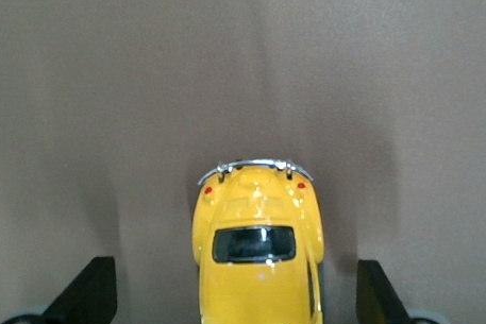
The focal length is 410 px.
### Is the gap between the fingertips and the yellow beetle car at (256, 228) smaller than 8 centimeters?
Yep

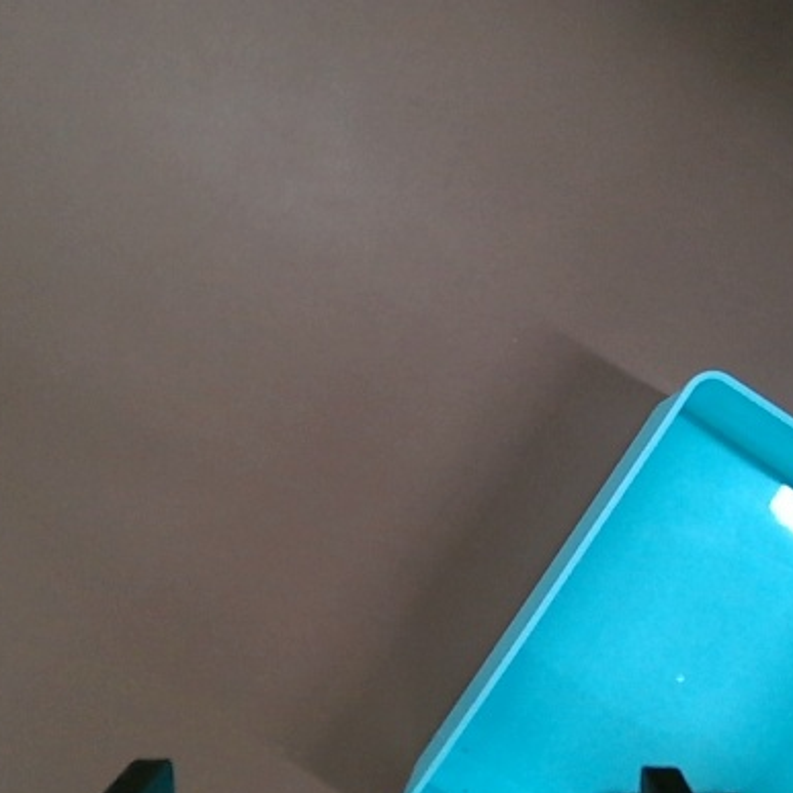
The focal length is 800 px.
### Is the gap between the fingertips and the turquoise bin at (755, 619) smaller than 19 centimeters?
Nope

